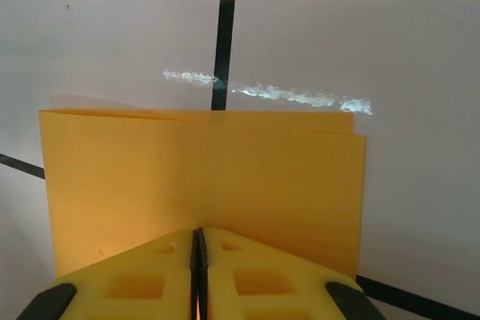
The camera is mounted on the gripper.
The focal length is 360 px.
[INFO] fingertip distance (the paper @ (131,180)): 2.8 cm
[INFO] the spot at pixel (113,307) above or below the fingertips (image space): below
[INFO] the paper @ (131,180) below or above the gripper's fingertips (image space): above
